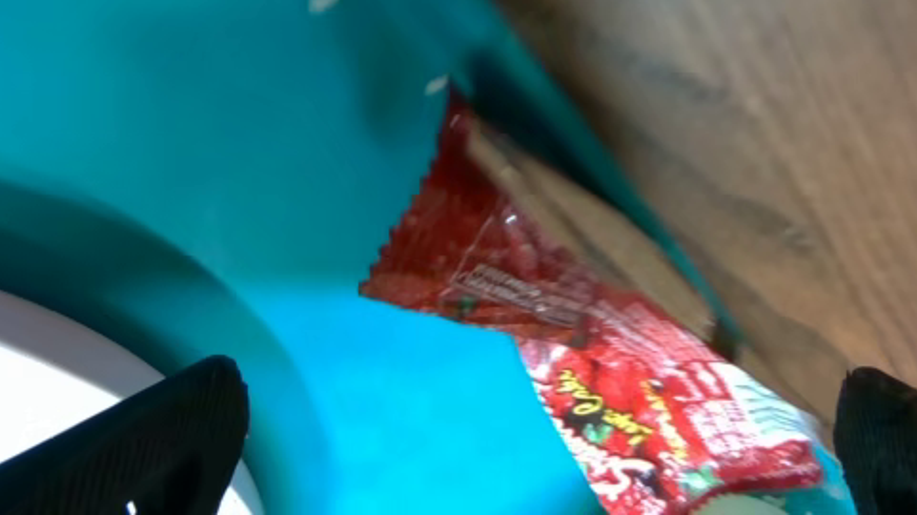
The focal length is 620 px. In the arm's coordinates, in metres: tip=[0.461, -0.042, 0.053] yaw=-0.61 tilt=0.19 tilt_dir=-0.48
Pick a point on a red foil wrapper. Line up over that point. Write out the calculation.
Red foil wrapper: pixel (502, 277)
Going straight down, the gripper lands at: (511, 279)
Error right in the picture ≈ -0.001 m
Error up in the picture ≈ 0.000 m
Picture right, in the arm's axes = (cos(yaw), sin(yaw)) = (cos(-0.61), sin(-0.61)) = (0.820, -0.573)
Picture up, in the arm's axes = (-sin(yaw), cos(yaw)) = (0.573, 0.820)
Move = error right × picture right + error up × picture up = -0.001 × (0.820, -0.573) + 0.000 × (0.573, 0.820) = (-0.001, 0.001) m
Goal = tip + move = (0.461, -0.042) + (-0.001, 0.001) = (0.460, -0.041) m
Distance to move = √((-0.001)² + 0.001²) = 0.001 m
Lined up to begin with (within 0.02 m)? 0.001 < 0.02, so yes
